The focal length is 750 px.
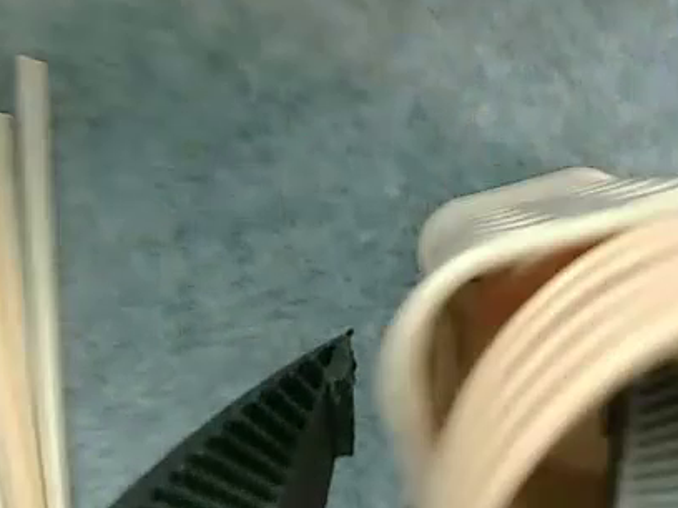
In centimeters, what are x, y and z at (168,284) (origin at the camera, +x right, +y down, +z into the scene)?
(-5.8, 1.0, 26.2)

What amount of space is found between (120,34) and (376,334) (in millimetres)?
132

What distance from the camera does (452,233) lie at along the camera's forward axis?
223 millimetres

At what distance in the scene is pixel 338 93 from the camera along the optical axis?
0.250 m

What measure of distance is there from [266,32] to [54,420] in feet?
0.499

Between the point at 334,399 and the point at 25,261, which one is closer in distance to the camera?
the point at 334,399

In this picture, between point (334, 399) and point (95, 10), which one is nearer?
point (334, 399)

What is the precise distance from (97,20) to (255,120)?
6.2 centimetres

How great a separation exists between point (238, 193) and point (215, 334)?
0.161 ft

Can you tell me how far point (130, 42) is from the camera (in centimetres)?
25.7

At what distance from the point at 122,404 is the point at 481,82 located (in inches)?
6.48

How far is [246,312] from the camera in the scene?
259 mm

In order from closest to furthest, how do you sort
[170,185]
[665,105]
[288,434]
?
[288,434], [665,105], [170,185]

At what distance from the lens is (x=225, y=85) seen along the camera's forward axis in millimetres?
254

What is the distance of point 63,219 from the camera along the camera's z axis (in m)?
0.264

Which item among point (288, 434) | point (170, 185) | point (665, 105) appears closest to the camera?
point (288, 434)

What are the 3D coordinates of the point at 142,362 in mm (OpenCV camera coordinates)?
(-68, 37, 266)

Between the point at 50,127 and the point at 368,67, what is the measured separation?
0.109 meters

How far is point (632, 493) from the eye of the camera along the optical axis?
0.286ft

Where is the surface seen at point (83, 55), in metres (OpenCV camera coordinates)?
(-0.085, -0.067, 0.259)

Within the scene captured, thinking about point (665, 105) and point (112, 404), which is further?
point (112, 404)

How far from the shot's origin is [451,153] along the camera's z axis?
24.6 centimetres

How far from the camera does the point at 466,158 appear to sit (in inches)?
9.67
